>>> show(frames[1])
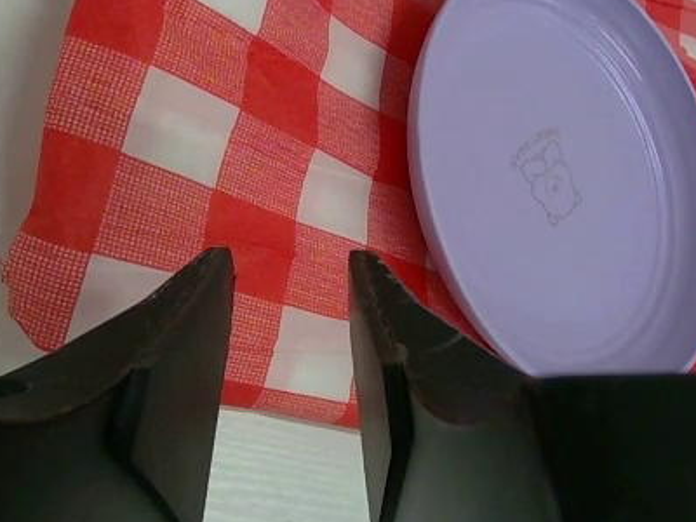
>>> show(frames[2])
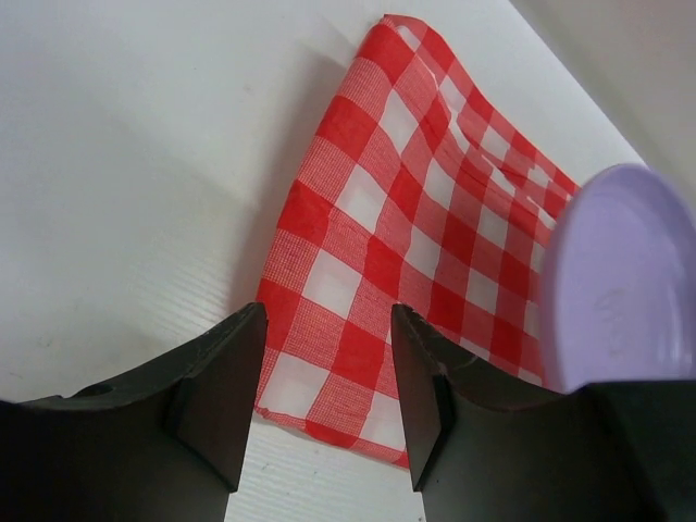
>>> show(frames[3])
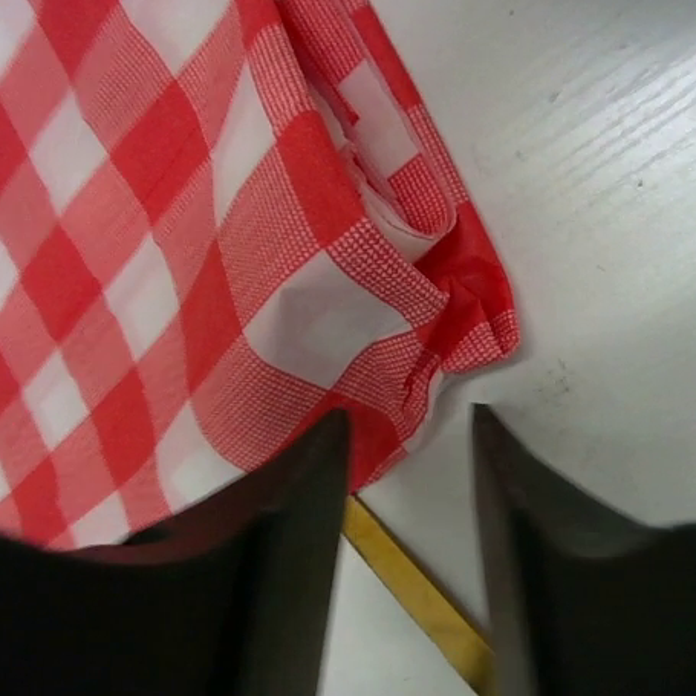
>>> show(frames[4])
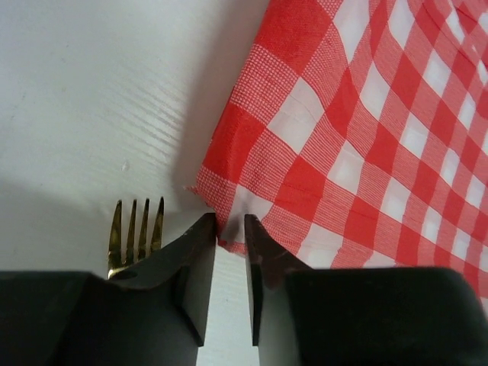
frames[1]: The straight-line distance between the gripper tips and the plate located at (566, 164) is 206 mm.
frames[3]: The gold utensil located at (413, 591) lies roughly 61 mm from the fingertips.
